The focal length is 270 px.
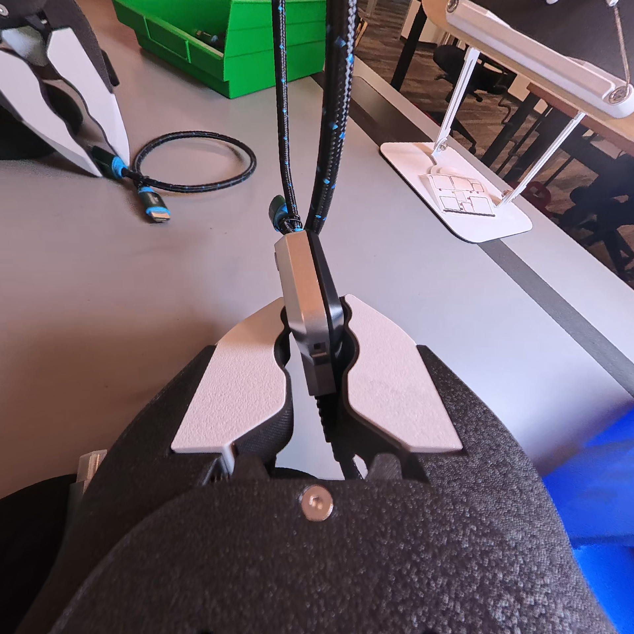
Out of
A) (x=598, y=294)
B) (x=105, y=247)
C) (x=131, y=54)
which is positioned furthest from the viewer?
(x=131, y=54)

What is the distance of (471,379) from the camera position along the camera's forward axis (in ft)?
0.770

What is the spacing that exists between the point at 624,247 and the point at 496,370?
8.153 feet

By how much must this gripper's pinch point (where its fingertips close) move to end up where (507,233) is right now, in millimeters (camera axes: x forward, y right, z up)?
(224, 264, 107)

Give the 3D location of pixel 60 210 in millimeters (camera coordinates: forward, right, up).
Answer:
(230, -221, 92)

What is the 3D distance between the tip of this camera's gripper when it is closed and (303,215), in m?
0.186

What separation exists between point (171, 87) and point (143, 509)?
0.517 metres

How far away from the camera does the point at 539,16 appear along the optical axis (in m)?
0.249

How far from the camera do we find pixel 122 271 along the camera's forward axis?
213 millimetres

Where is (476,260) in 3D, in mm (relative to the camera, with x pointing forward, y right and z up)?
(327, 197, 70)

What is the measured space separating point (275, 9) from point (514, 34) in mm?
267

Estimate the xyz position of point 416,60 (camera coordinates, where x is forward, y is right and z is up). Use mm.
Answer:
(3591, 1348, 3461)

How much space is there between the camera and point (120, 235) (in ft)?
0.754

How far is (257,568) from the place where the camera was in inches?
1.65

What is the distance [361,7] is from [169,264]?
6.465 meters

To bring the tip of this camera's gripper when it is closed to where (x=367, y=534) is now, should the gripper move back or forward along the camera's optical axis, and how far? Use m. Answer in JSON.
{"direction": "back", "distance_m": 0.099}

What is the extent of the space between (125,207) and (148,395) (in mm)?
183

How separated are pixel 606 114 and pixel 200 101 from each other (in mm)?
462

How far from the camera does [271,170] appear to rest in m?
0.329

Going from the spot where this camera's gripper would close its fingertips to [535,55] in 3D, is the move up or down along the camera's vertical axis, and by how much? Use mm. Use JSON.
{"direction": "up", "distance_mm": 234}

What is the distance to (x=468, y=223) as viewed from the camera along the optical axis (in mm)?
358

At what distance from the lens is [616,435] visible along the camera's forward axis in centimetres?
21.3

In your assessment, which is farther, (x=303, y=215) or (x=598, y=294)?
(x=598, y=294)

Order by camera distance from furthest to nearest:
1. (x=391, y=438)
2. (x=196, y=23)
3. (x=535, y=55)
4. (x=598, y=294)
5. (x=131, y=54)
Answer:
(x=196, y=23), (x=131, y=54), (x=598, y=294), (x=535, y=55), (x=391, y=438)

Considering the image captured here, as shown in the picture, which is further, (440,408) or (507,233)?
(507,233)

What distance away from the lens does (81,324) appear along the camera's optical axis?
185mm
